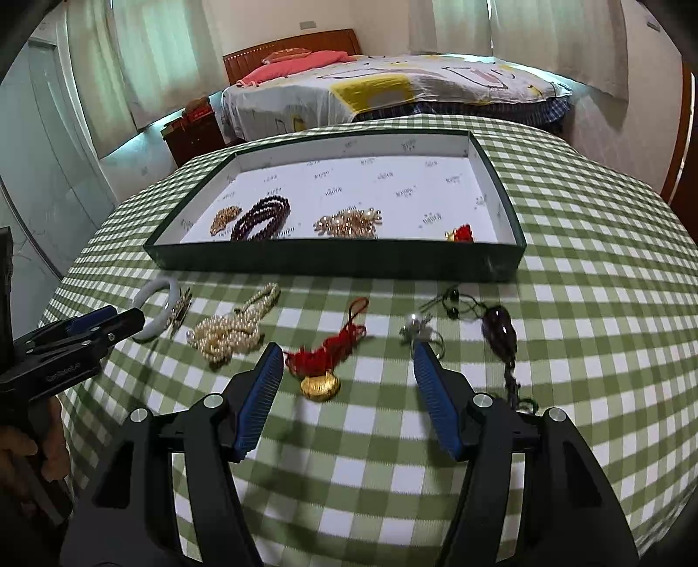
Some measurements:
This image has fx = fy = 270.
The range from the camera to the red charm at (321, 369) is 14cm.
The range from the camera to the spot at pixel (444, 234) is 20cm.
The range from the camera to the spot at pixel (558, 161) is 27cm.
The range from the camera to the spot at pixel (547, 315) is 14cm.
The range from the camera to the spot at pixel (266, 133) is 103cm.
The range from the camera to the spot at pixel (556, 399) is 10cm.
